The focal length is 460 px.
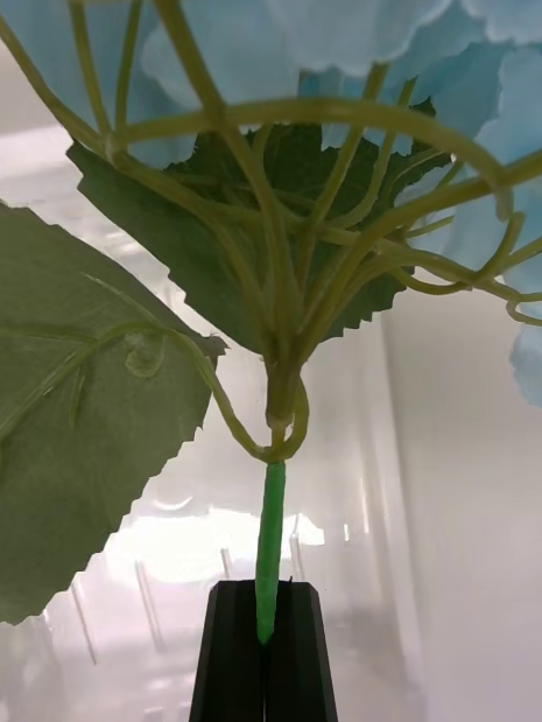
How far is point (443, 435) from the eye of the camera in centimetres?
31.1

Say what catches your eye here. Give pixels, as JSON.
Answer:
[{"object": "blue flower", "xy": [271, 541]}]

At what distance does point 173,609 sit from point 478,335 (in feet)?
0.922

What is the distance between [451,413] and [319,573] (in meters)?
0.143

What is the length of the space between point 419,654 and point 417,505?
0.313ft

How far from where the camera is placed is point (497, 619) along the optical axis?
33.8 centimetres

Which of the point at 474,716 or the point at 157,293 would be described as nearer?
the point at 157,293

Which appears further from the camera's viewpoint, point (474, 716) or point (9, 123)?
point (474, 716)

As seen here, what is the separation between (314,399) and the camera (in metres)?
0.296

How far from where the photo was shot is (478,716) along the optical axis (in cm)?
35.3

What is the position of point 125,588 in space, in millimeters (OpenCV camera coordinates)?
(-101, 159, 313)

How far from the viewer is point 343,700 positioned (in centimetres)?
30.3

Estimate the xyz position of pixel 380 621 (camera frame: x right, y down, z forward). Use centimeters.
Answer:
(7.8, 18.5, 32.0)

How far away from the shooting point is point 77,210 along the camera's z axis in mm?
279

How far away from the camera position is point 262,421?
298 mm

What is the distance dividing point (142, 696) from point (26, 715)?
0.251 ft

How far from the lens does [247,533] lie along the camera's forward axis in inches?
12.16

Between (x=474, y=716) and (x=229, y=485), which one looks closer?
(x=229, y=485)
